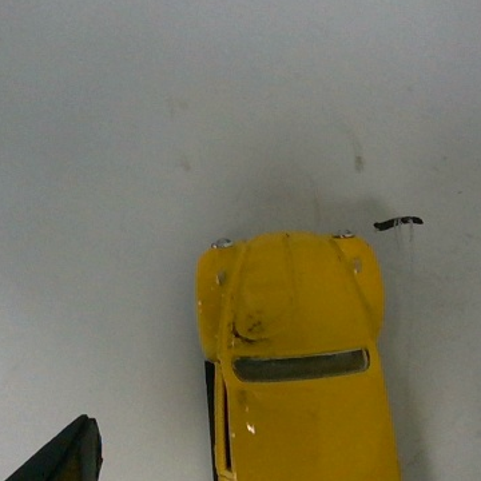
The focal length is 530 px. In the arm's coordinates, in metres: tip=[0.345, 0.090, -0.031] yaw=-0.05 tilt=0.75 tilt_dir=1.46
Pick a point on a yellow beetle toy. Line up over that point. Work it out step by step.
Yellow beetle toy: at (301, 414)
Going straight down, the gripper lands at: (284, 419)
Offset right in the image ≈ 0.004 m
Offset up in the image ≈ 0.001 m
Image right, in the arm's axes = (cos(yaw), sin(yaw)) = (cos(-0.05), sin(-0.05)) = (0.999, -0.050)
Image up, in the arm's axes = (-sin(yaw), cos(yaw)) = (0.050, 0.999)
Move = offset right × image right + offset up × image up = 0.004 × (0.999, -0.050) + 0.001 × (0.050, 0.999) = (0.004, 0.001) m
Goal = tip + move = (0.345, 0.090) + (0.004, 0.001) = (0.349, 0.091) m
Distance to move = √(0.004² + 0.001²) = 0.004 m
Lined up before moving (within 0.02 m)? 0.004 < 0.02, so yes
